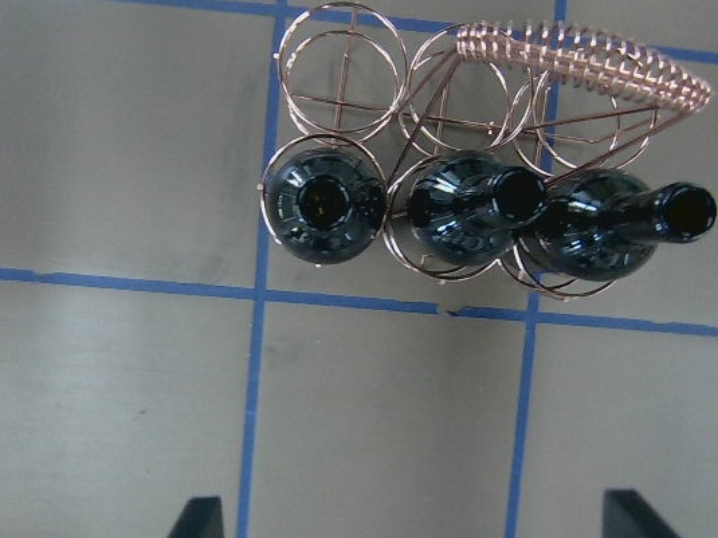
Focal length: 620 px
[request] What is the distance between the camera and the point at (152, 333)? Round it.
[reply] 53 cm
[request] Where along the depth axis is the point at (231, 448), counting from the camera? Round it.
[reply] 54 cm
[request] If I drew a straight line from the point at (481, 479) to the point at (597, 501), how long would it be? Round it.
[reply] 11 cm
[request] Estimate the camera's range to the point at (591, 436). Round it.
[reply] 55 cm
[request] depth of the point at (509, 529)
Round it.
[reply] 55 cm
